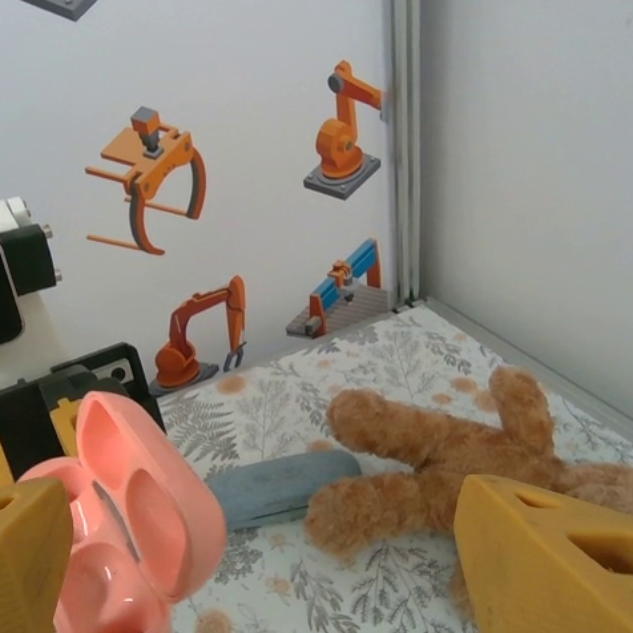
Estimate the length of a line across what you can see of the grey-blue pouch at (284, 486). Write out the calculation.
True span ≈ 6.3 cm
Opposite edges: (278, 457), (292, 519)
Span in the image = √((292 − 278)² + (519 − 457)²) = 64 px
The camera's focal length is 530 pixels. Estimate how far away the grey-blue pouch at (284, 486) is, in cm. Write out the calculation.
Distance from the camera = focal length × true span ÷ span in the image = 530 × 6.3 ÷ 64 = 52.2 cm
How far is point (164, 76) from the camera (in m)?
0.619
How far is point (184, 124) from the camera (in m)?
0.653
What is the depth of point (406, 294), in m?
0.891
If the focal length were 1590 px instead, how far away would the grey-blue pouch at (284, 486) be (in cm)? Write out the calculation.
Distance from the camera = focal length × true span ÷ span in the image = 1590 × 6.3 ÷ 64 = 156.5 cm
